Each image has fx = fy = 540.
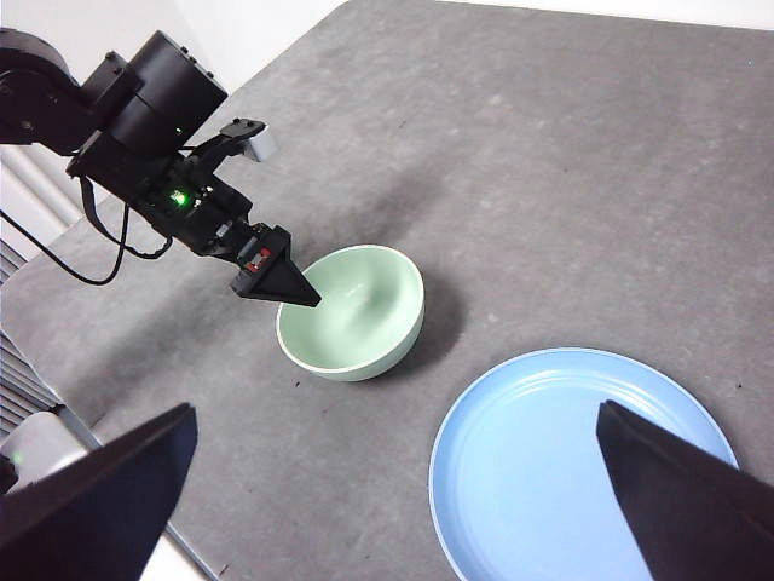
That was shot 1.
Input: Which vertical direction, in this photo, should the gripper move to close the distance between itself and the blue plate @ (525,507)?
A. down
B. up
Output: A.
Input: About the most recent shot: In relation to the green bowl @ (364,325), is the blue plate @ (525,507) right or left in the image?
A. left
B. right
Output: B.
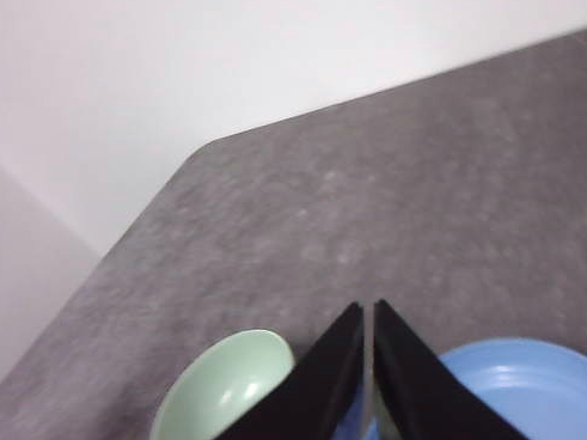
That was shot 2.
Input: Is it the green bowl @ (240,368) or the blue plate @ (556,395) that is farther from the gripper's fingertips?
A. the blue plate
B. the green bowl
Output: B.
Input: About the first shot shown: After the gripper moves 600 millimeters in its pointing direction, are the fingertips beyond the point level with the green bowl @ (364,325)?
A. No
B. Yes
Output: B.
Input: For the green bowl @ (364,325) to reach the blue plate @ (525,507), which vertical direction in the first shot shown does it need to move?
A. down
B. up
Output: A.
